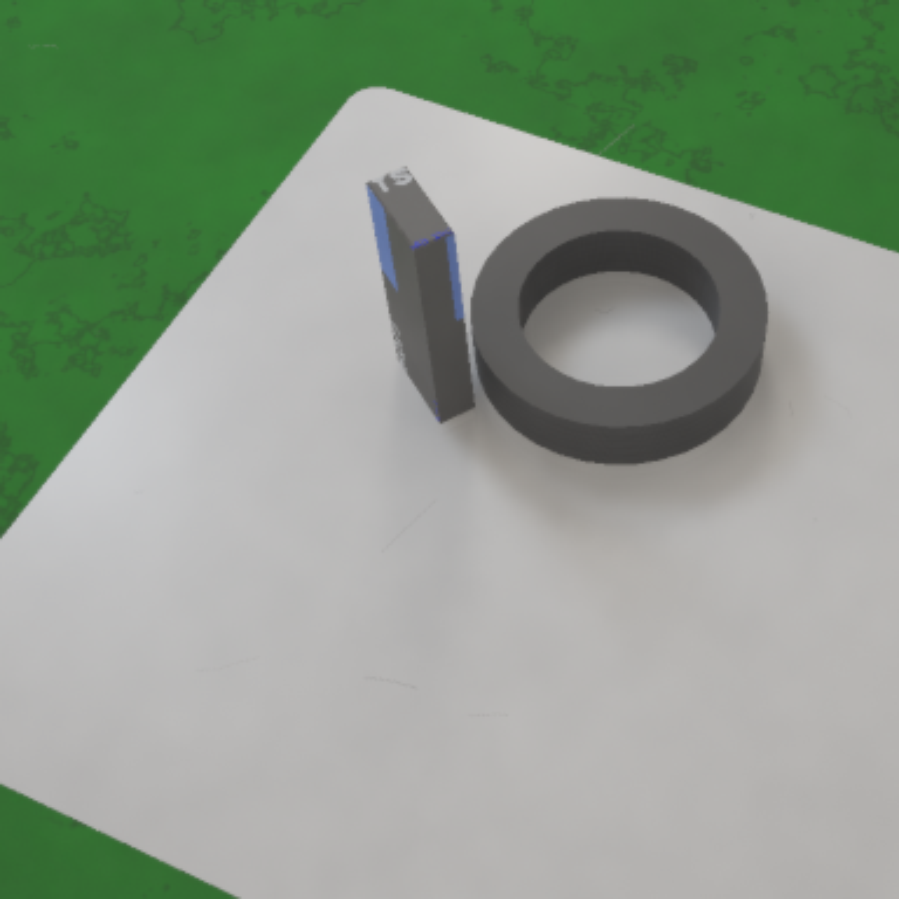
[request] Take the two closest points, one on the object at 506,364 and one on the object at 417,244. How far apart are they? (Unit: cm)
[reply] 0.6 cm.
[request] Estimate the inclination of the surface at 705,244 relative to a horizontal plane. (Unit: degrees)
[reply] 1°.
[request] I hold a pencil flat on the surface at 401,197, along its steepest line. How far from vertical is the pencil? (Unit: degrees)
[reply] 90°.
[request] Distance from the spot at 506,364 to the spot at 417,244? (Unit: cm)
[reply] 7.7 cm.
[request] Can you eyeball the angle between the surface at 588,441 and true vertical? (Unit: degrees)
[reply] 0°.
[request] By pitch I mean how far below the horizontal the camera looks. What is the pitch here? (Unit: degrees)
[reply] 55°.
